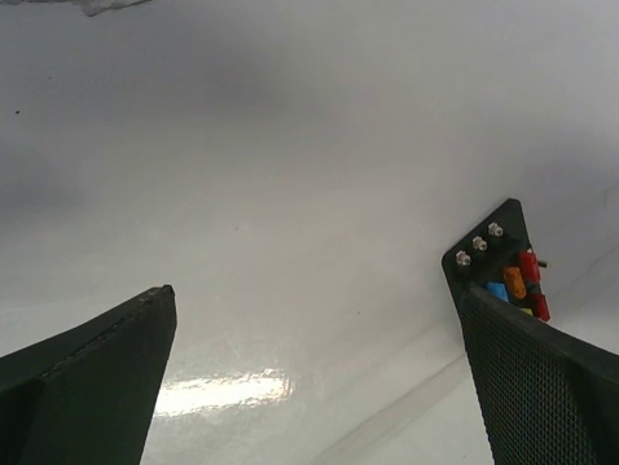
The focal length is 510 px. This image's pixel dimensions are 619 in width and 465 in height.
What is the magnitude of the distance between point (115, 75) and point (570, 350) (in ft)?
0.538

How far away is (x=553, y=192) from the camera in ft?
1.093

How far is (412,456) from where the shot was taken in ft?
0.975

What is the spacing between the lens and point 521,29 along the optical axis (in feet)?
0.953

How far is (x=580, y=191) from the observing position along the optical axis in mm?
352

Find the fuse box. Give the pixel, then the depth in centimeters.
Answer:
[505, 268], 28.6 centimeters

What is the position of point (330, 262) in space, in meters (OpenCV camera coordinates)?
(0.010, 0.014, 0.242)

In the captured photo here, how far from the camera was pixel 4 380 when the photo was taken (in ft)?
0.273

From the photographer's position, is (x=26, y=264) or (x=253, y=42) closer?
(x=26, y=264)

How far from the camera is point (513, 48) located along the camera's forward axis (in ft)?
0.948

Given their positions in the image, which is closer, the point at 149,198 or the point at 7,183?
the point at 7,183

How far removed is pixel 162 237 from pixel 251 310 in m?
0.052

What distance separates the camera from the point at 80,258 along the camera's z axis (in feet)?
0.596

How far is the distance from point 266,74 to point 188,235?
0.073 metres

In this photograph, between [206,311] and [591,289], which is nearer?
[206,311]

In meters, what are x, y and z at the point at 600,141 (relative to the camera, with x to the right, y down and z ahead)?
(0.207, -0.065, 0.355)

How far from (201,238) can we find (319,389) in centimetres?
10.0

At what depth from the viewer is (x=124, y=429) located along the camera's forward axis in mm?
119
